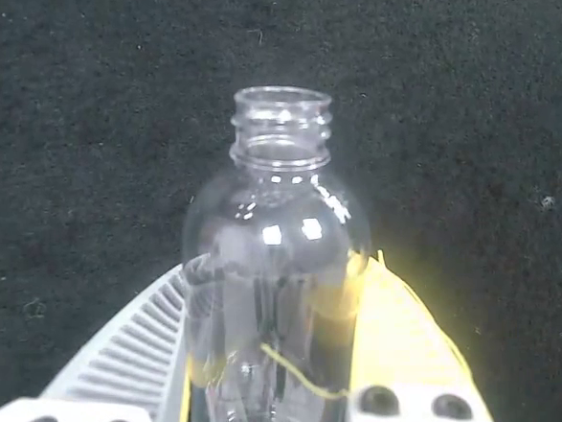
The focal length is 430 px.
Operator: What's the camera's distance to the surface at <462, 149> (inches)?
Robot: About 9.0in
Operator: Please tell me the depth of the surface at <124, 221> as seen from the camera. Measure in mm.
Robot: About 184mm
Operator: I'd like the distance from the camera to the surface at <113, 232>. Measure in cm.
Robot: About 18.3cm
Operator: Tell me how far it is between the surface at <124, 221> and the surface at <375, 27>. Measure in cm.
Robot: About 15.5cm
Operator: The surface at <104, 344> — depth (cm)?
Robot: About 9.2cm
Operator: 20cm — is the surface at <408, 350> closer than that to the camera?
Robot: Yes
